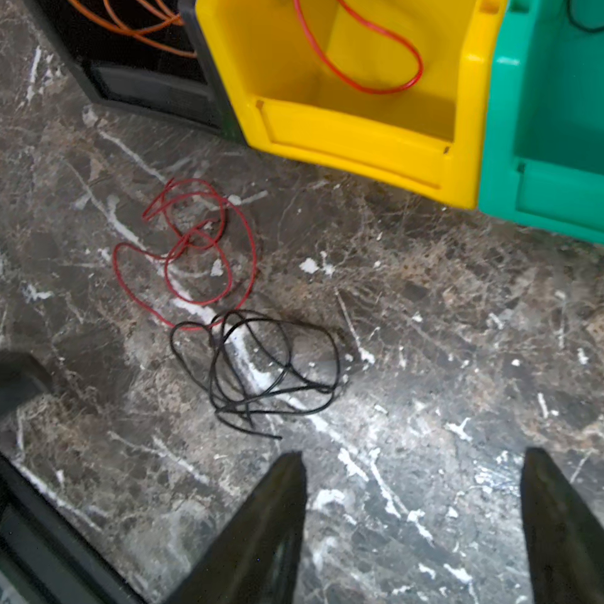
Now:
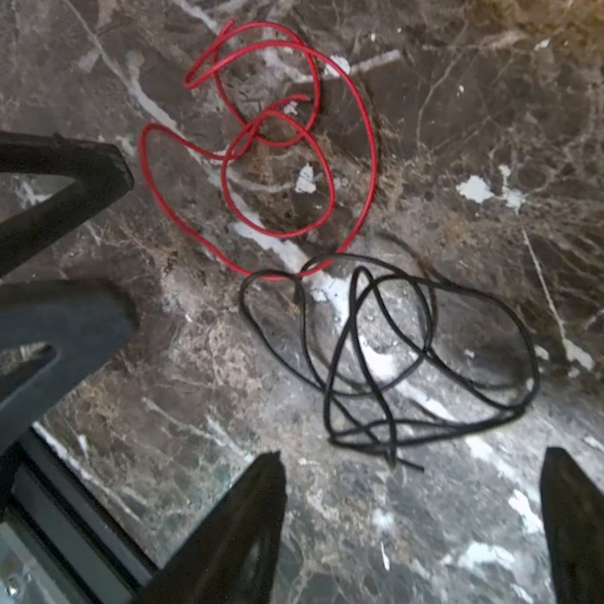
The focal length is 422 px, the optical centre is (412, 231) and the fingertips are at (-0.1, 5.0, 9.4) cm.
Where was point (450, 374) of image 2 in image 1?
[302, 379]
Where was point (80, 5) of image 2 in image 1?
[78, 167]
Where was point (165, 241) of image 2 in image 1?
[128, 316]
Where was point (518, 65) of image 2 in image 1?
[326, 197]
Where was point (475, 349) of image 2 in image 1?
[314, 361]
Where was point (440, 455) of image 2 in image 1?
[299, 434]
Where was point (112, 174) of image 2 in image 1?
[93, 274]
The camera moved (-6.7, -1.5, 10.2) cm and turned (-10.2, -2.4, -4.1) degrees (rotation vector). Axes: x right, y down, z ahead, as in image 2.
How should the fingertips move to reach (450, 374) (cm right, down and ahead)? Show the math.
Same point in image 1: (302, 379)
Lens distortion: small
With the camera's turn undone = (302, 379) rotated by (10.2, 2.4, 4.1) degrees = (318, 291)
Disparity in x = 318 - 450 = -132 px
Pixels from centre = 318 - 412 = -94 px
Depth = (focal length * move right - pixels from centre * move ahead) / disparity = (422 * (-6.7) - (-94) * 10.2) / (-132) = (-2827.4 - (-958.8)) / (-132) = -1868.6 / (-132) = 14.2 cm
Right of the camera: about 1.3 cm
Down from the camera: about 4.5 cm
Offset = (right, down, depth) - fingertips = (1.3, 4.5, 14.2) - (-0.1, 5.0, 9.4) = (1.4, -0.5, 4.8) cm
Is that point where the fingertips would close? no
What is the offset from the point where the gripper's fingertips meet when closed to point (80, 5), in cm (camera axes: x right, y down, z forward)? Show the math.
Same point in image 1: (78, 167)
Lens distortion: small, but non-square pixels can throw off triangulation
Depth by eye: about 18.9 cm
Right of the camera: about -14.9 cm
Down from the camera: about -9.5 cm
Offset = (right, down, depth) - fingertips = (-14.9, -9.5, 18.9) - (-0.1, 5.0, 9.4) = (-14.8, -14.5, 9.5) cm
Is that point where the fingertips would close? no
